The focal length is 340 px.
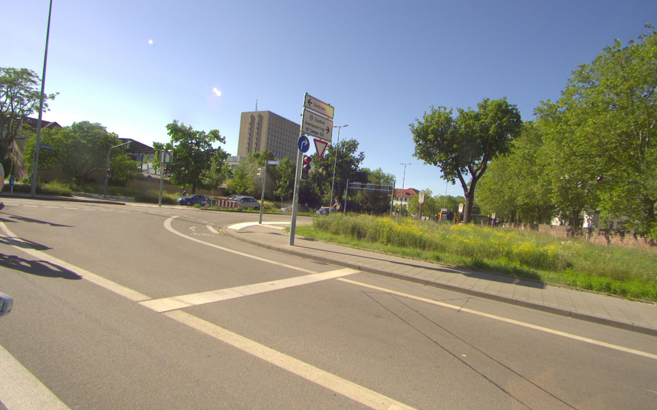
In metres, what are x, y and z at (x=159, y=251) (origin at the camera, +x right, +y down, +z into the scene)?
(-4.37, 0.92, 8.67)

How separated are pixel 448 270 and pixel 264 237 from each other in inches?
281

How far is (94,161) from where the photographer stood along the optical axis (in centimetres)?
3792

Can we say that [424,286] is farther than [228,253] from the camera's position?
No

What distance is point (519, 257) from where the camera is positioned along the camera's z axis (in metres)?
11.6

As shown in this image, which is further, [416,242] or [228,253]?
[416,242]

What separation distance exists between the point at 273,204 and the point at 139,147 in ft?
113

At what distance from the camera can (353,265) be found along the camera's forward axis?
979 centimetres

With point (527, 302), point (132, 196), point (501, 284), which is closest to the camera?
point (527, 302)

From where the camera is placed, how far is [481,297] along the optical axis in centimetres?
800

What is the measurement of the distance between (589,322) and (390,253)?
21.0 feet

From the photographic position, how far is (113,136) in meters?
42.1

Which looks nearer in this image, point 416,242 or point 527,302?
point 527,302

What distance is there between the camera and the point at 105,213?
51.4 ft

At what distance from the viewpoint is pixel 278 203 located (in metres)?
67.9

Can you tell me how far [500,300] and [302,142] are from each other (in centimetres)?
779

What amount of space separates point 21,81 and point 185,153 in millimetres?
28774

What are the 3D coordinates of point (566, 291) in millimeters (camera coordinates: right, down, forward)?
(6366, 2016, 9087)

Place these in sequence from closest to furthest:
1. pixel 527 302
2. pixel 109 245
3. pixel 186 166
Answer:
pixel 527 302 < pixel 109 245 < pixel 186 166

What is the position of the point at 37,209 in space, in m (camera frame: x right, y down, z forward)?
(-12.31, -0.20, 14.21)

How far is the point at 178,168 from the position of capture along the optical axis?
50471 mm

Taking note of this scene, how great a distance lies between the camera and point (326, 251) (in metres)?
11.6

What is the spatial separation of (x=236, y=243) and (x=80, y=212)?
8200 mm
